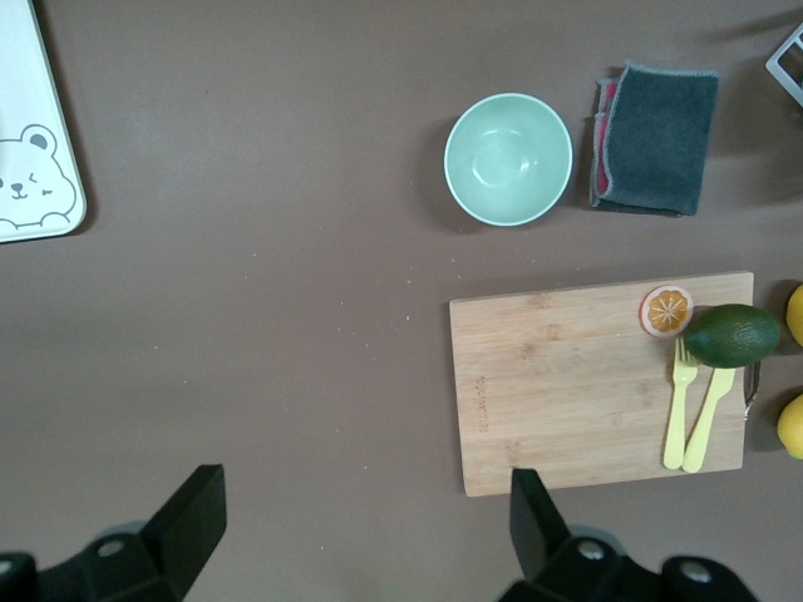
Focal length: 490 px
Input: What's the distance to the green bowl at (508, 147) from the camera position, in centimeters?
Output: Estimated at 48.3cm.
Input: Does the orange slice at (668, 306) fit in 7cm of space side to side? (yes/no)
Output: yes
Input: Hey, how wide's the green bowl at (508, 147), in centimeters?
Output: Maybe 11.8cm.
Input: What's the distance between the cutting board at (565, 383) and the orange slice at (668, 306), in centimeters?
Output: About 13.6cm apart.
